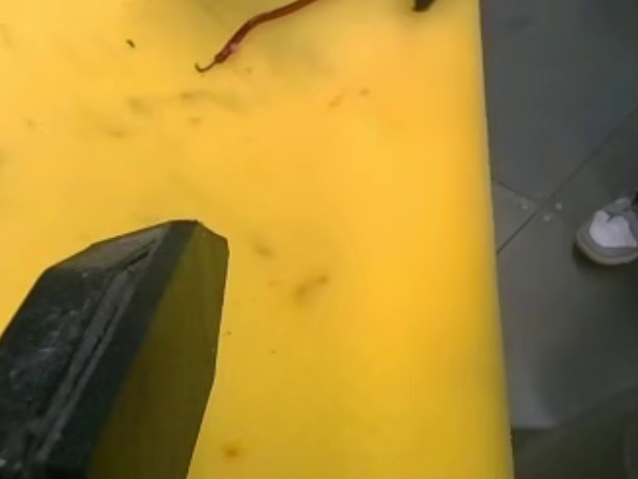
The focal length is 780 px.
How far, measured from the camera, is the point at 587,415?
0.353 meters

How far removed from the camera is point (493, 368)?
166 mm

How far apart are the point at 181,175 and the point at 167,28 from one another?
0.069 m

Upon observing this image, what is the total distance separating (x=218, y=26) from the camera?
25.2 cm

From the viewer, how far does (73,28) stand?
25.2cm

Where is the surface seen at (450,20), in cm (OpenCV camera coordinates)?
(4.4, -7.2, 25.0)

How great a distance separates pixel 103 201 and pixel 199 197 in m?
0.024

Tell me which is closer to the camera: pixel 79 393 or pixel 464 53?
pixel 79 393

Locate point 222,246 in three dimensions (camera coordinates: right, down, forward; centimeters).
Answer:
(-1.3, 0.1, 10.7)

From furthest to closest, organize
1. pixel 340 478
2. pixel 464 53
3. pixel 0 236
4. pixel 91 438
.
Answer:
pixel 464 53 → pixel 0 236 → pixel 340 478 → pixel 91 438

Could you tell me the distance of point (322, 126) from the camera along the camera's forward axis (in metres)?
0.220

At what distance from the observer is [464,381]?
6.47 inches

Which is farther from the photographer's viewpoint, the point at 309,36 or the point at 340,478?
the point at 309,36

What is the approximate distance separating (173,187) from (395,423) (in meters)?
0.086

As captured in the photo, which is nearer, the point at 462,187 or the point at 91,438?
the point at 91,438

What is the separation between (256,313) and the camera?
0.582 ft

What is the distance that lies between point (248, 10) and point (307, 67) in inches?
1.47

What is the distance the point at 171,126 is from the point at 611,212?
3.380ft

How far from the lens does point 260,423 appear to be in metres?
0.160

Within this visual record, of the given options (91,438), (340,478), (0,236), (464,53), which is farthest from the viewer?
(464,53)

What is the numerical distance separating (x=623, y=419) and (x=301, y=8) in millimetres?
218

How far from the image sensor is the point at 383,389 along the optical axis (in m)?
0.164

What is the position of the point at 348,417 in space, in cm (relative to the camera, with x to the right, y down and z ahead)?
(0.6, 3.6, 16.0)
